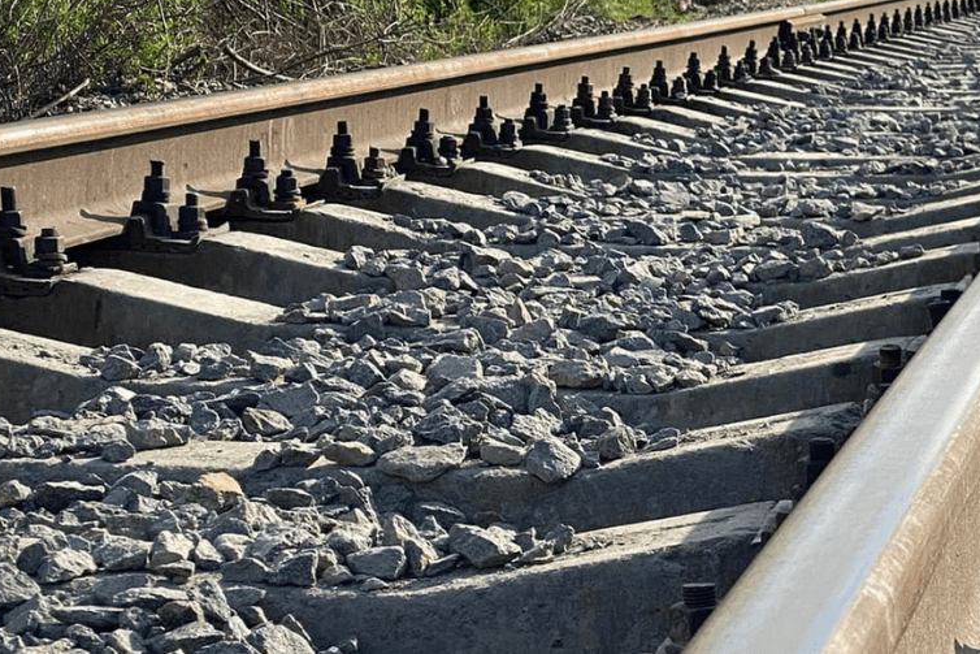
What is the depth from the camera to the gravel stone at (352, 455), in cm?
303.3
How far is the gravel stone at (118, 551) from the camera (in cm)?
259.4
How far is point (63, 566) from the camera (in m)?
2.543
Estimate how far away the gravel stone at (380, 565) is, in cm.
257.2
